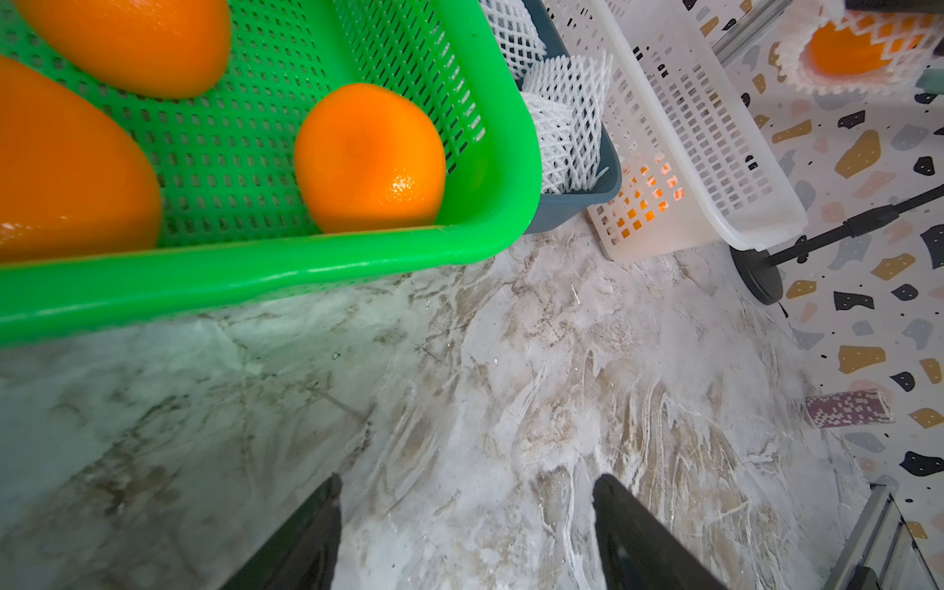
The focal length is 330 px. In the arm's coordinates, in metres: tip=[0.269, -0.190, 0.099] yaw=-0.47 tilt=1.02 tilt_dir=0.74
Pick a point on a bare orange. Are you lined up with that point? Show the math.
Bare orange: at (368, 144)
Going straight down, the gripper lands at: (379, 488)
Gap right in the image ~ -0.041 m
Gap up in the image ~ 0.124 m
Image right, in the arm's axes = (cos(yaw), sin(yaw)) = (cos(-0.47), sin(-0.47)) = (0.892, -0.453)
Image up, in the arm's axes = (-sin(yaw), cos(yaw)) = (0.453, 0.892)
Move = gap right * image right + gap up * image up = -0.041 * (0.892, -0.453) + 0.124 * (0.453, 0.892) = (0.020, 0.129) m
Goal = tip + move = (0.269, -0.190) + (0.020, 0.129) = (0.289, -0.061) m
Distance to move = sqrt(0.020**2 + 0.129**2) = 0.131 m
Lined up (within 0.02 m)? 0.131 >= 0.02, so no
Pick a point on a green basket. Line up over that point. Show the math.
Green basket: at (244, 249)
Going straight down, the gripper lands at: (379, 488)
Gap right in the image ~ -0.067 m
Gap up in the image ~ 0.051 m
Image right, in the arm's axes = (cos(yaw), sin(yaw)) = (cos(-0.47), sin(-0.47)) = (0.892, -0.453)
Image up, in the arm's axes = (-sin(yaw), cos(yaw)) = (0.453, 0.892)
Move = gap right * image right + gap up * image up = -0.067 * (0.892, -0.453) + 0.051 * (0.453, 0.892) = (-0.037, 0.076) m
Goal = tip + move = (0.269, -0.190) + (-0.037, 0.076) = (0.232, -0.114) m
Distance to move = sqrt((-0.037)**2 + 0.076**2) = 0.085 m
Lined up before moving (within 0.02 m)? 0.085 >= 0.02, so no
